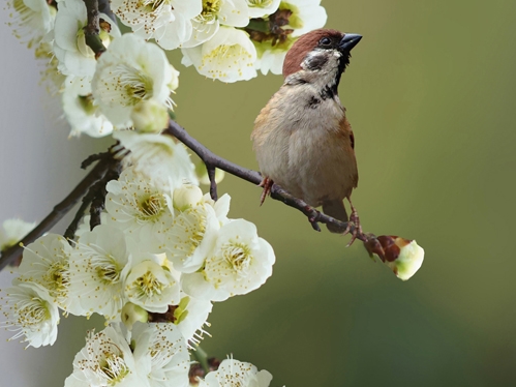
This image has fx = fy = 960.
Give the depth of the tree branch at column 256, row 179 relative to the camera. Use centimeters. Answer in JSON.
=> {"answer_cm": 40.6}
camera to pixel column 90, row 22 longer than camera to pixel column 27, row 172? Answer in JSON.
=> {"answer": false}
Depth to pixel column 302, row 230, please. Use centimeters. Answer in JSON.
=> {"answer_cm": 43.2}
What distance is pixel column 88, row 39 from the camera at (centimeters)? Answer in JSON.
=> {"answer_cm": 35.8}
how far is pixel column 302, row 230 from the tree branch at column 256, row 179 in real life
Use centimeters. Answer in JSON.
=> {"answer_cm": 4.0}
